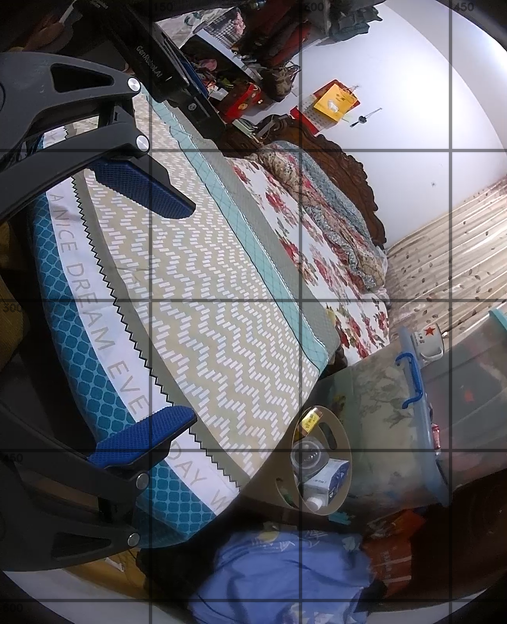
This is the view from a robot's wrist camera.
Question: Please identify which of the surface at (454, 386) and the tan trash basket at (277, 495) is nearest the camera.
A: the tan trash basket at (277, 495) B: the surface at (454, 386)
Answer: A: the tan trash basket at (277, 495)

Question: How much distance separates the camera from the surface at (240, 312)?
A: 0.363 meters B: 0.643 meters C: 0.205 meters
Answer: A: 0.363 meters

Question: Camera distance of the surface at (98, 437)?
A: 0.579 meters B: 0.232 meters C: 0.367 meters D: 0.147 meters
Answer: D: 0.147 meters

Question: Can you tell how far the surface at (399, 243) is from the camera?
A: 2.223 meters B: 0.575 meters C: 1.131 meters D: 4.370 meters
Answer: A: 2.223 meters

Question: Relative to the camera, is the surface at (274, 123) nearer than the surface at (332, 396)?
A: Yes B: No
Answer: B: No

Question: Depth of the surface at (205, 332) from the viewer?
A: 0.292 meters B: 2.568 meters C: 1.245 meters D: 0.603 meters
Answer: A: 0.292 meters

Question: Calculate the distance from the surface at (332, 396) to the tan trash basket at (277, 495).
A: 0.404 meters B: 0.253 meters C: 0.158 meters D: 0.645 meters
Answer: A: 0.404 meters

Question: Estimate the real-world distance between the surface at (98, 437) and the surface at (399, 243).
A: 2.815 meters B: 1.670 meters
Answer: A: 2.815 meters

